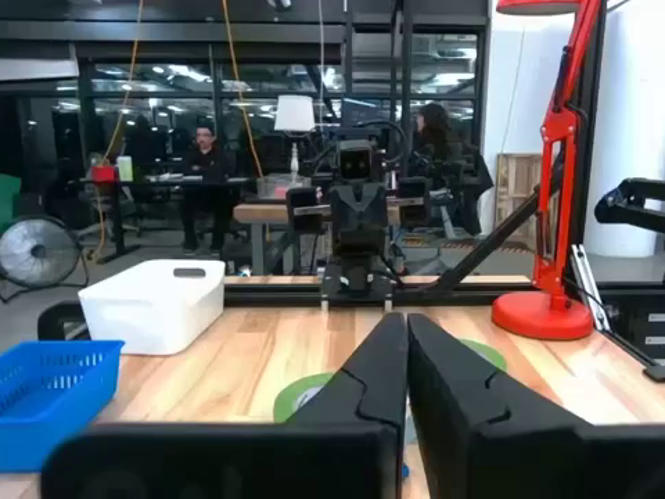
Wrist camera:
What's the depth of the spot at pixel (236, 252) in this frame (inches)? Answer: 107 in
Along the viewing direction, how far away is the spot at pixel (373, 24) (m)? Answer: 4.57 m
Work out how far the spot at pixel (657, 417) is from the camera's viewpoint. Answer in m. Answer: 0.43 m
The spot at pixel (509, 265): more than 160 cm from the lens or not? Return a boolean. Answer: true
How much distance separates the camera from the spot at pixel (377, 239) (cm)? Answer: 73 cm
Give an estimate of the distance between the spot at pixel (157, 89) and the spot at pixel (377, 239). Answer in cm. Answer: 484 cm
